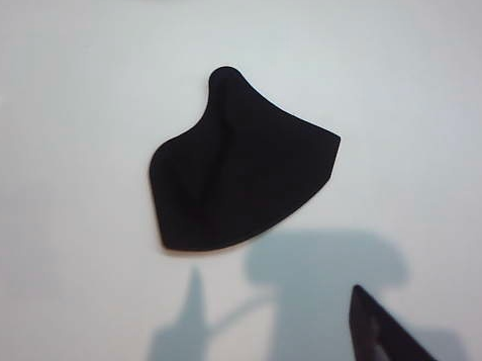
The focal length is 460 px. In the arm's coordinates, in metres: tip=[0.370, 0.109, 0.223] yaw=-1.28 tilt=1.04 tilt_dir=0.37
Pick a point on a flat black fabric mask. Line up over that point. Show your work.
Flat black fabric mask: at (239, 163)
Where the gripper would land: (243, 338)
Gap right in the picture: about 0.000 m
Gap up in the picture: about 0.102 m
Picture right, in the arm's axes = (cos(yaw), sin(yaw)) = (cos(-1.28), sin(-1.28)) = (0.287, -0.958)
Picture up, in the arm's axes = (-sin(yaw), cos(yaw)) = (0.958, 0.287)
Move = gap right * picture right + gap up * picture up = 0.000 * (0.287, -0.958) + 0.102 * (0.958, 0.287) = (0.098, 0.029) m
Target = tip + move = (0.370, 0.109) + (0.098, 0.029) = (0.468, 0.138) m
Length of the move = sqrt(0.098^2 + 0.029^2) = 0.102 m
Lined up before moving (within 0.02 m)? 0.102 >= 0.02, so no
